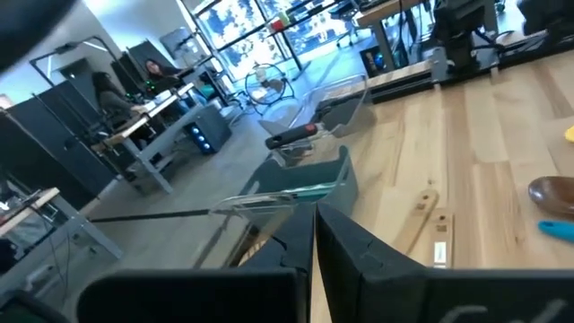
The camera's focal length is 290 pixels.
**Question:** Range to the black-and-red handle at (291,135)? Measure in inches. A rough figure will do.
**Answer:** 21

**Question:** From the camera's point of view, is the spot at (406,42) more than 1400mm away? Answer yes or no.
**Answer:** Yes

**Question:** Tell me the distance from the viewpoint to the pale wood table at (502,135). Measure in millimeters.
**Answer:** 446

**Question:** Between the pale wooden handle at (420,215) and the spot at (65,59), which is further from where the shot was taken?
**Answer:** spot at (65,59)

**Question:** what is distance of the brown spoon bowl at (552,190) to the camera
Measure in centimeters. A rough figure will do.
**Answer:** 32

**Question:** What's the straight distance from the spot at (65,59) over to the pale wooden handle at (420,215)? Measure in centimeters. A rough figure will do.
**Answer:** 502

